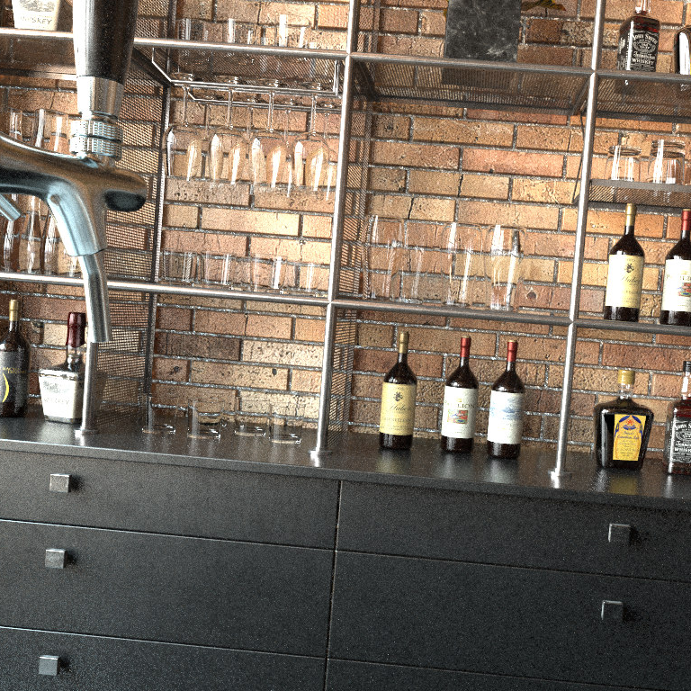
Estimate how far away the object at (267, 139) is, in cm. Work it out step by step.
Edges: (270, 86), (270, 188)
Physical size ~ 24.7 cm
Size in pixels = 188 - 86 = 102 px
Focal length ~ 800 px
Distance = focal length * physical size / size in pixels = 800 * 24.7 / 102 = 193.7 cm
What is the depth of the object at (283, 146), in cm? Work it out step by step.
Edges: (292, 99), (287, 195)
Physical size ~ 25.2 cm
Size in pixels = sqrt((292 - 287)**2 + (195 - 99)**2) = 96 px
Distance = focal length * physical size / size in pixels = 800 * 25.2 / 96 = 210.0 cm
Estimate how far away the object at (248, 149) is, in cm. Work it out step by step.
Edges: (250, 103), (253, 185)
Physical size ~ 21.5 cm
Size in pixels = sqrt((253 - 250)**2 + (185 - 103)**2) = 82 px
Distance = focal length * physical size / size in pixels = 800 * 21.5 / 82 = 209.8 cm
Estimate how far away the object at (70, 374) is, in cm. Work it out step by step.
Edges: (68, 316), (81, 420)
Physical size ~ 26.8 cm
Size in pixels = sqrt((81 - 68)**2 + (420 - 316)**2) = 105 px
Distance = focal length * physical size / size in pixels = 800 * 26.8 / 105 = 204.2 cm
